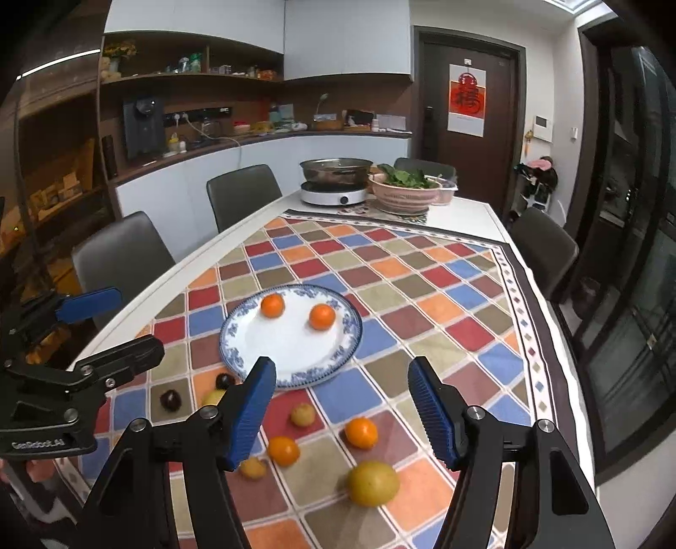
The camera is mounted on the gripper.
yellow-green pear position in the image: (373, 482)
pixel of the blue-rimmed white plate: (292, 355)
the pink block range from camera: Not in view.
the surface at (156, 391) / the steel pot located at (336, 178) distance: 769mm.
